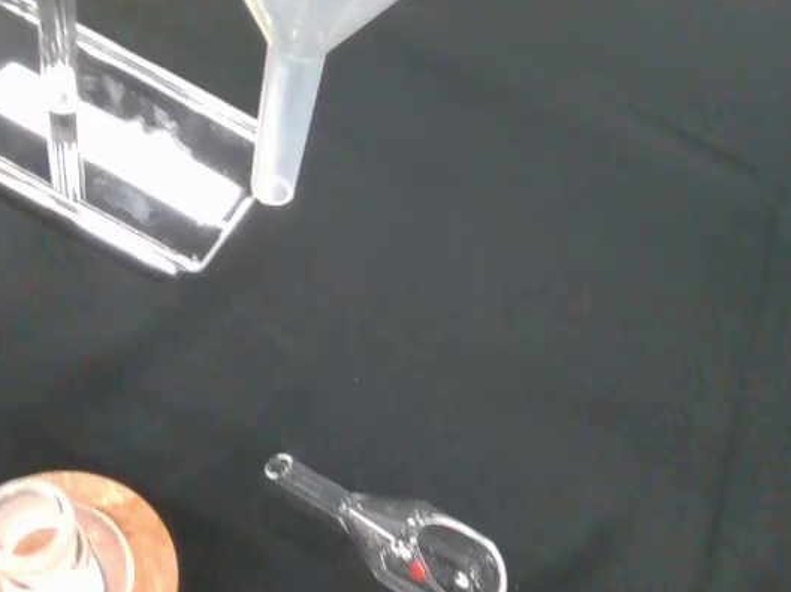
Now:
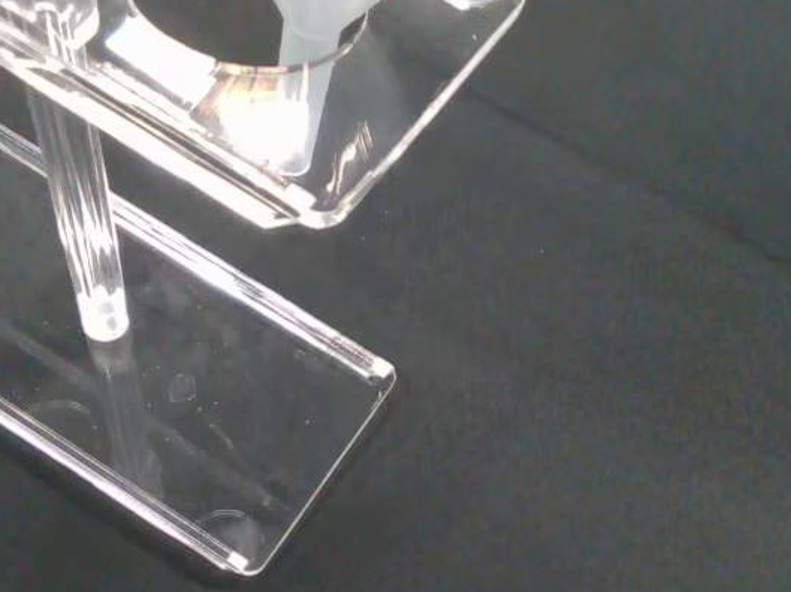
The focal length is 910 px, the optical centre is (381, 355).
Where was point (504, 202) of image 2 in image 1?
[366, 33]
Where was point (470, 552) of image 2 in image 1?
[354, 263]
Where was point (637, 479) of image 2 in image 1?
[472, 219]
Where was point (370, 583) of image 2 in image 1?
[282, 282]
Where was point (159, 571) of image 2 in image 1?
[125, 272]
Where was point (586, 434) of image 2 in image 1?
[435, 190]
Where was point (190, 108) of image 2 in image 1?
out of view
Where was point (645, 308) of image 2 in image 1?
[475, 109]
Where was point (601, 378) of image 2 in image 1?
[445, 155]
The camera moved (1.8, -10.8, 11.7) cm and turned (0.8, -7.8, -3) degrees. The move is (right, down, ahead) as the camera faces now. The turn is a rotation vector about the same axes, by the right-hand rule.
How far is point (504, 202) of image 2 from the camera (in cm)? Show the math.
Same point in image 1: (366, 33)
Lens distortion: small
Corrected for the turn = (366, 33) rotated by (-0.8, 7.8, 3) degrees = (507, 48)
Shift in y = 48 - 202 = -154 px
Pixels from centre = 48 - 355 = -307 px
Depth = (focal length * move down - pixels from centre * move ahead) / shift = (910 * (-10.8) - (-307) * 11.7) / (-154) = (-9828 - (-3591.9)) / (-154) = -6236.1 / (-154) = 40.5 cm
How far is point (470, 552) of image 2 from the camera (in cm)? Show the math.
Same point in image 1: (354, 263)
Lens distortion: small
Corrected for the turn = (354, 263) rotated by (-0.8, 7.8, 3) degrees = (483, 277)
Shift in y = 277 - 552 = -275 px
Pixels from centre = 277 - 355 = -78 px
Depth = (focal length * move down - pixels from centre * move ahead) / shift = (910 * (-10.8) - (-78) * 11.7) / (-275) = (-9828 - (-912.6)) / (-275) = -8915.4 / (-275) = 32.4 cm
